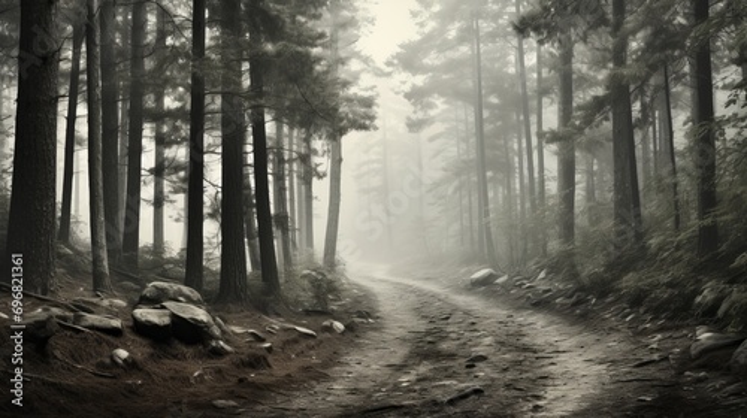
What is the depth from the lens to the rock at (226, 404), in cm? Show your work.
Opposite edges: (211, 404), (238, 404)
True span across the view ≈ 31.1 cm
Span in pixels = 238 - 211 = 27 px
Focal length ≈ 520 px
Depth = focal length × true span / span in pixels = 520 × 31.1 / 27 = 599.0 cm
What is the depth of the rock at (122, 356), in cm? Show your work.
Opposite edges: (111, 357), (132, 357)
True span across the view ≈ 27.8 cm
Span in pixels = 132 - 111 = 21 px
Depth = focal length × true span / span in pixels = 520 × 27.8 / 21 = 688.4 cm
